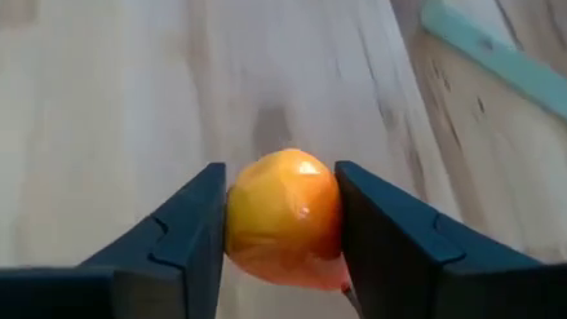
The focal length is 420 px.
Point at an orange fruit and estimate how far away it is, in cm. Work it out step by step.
Position in the image: (284, 196)
Edge pixels: (288, 150), (288, 284)
Size in the image = 284 - 150 = 134 px
Real size ~ 3.0 cm
Depth = focal length * real size / size in the image = 420 * 3.0 / 134 = 9.4 cm
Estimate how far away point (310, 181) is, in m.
0.092
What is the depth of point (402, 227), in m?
0.069
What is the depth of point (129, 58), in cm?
20.9
